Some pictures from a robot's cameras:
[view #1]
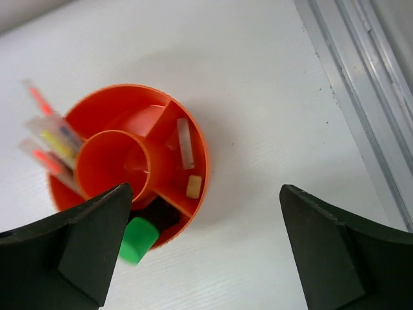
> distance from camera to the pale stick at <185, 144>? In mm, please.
260 millimeters.
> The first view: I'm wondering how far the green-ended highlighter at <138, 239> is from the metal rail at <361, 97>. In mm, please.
296 millimeters.
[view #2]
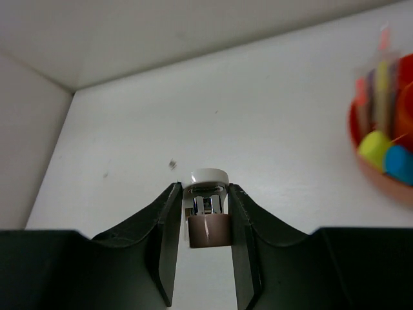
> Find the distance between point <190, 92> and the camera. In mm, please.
546 millimeters.
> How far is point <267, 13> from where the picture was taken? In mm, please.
444 millimeters.
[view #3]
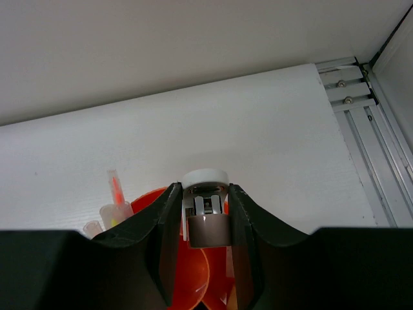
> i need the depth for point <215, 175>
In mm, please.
132 millimeters.
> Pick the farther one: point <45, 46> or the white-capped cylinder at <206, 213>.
Point <45, 46>.
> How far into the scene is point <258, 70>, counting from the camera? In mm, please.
387 millimeters.
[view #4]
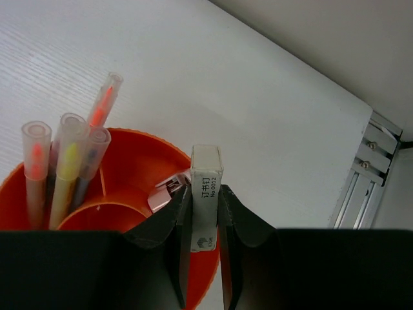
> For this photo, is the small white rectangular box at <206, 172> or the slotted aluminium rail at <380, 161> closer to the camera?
The small white rectangular box.
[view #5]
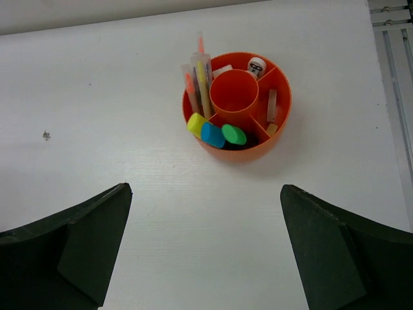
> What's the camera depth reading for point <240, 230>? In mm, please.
387 millimeters.
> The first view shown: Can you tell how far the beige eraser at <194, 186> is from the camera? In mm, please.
246 millimeters.
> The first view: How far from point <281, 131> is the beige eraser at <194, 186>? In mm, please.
127 millimeters.
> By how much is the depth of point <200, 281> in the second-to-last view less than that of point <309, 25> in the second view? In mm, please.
267 millimeters.
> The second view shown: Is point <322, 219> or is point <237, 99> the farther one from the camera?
Point <237, 99>.
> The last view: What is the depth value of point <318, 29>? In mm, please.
452 millimeters.
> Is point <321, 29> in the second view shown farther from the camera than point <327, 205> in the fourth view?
Yes.
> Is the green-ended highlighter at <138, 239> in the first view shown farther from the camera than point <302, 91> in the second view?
No.
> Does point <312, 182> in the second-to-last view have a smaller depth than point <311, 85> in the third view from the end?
Yes.
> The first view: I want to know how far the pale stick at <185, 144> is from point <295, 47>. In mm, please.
176 millimeters.
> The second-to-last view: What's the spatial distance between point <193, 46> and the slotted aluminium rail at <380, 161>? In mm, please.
295 millimeters.
